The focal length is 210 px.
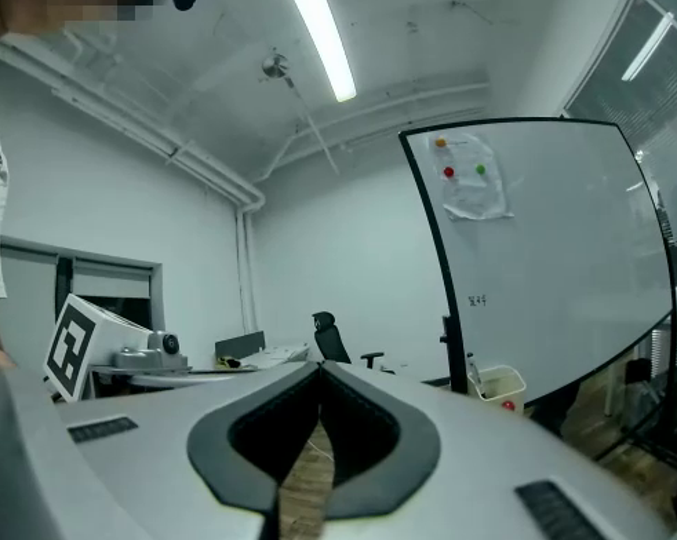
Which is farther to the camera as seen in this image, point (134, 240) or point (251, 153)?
point (251, 153)

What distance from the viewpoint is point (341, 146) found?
2.609 m

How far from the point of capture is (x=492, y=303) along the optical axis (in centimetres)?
49.1

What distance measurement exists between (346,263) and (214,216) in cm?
175.8

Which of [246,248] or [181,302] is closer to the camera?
[181,302]

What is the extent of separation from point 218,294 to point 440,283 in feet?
8.311

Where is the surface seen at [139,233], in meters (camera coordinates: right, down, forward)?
(-1.728, -0.306, 1.362)

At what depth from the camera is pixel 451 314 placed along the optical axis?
510 millimetres

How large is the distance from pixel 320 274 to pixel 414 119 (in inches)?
96.86

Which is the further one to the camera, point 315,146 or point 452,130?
point 315,146

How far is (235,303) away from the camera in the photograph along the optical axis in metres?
2.374

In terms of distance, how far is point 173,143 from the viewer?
140.2 cm

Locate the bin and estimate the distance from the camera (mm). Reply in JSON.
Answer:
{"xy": [501, 386], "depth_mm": 414}

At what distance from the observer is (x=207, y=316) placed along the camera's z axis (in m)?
1.927

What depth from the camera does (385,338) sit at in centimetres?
236.1

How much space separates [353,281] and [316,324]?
785 millimetres

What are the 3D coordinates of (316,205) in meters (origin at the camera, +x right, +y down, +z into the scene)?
(-0.295, -0.869, 2.730)

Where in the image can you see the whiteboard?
[546,256]

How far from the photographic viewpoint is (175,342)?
0.151 meters
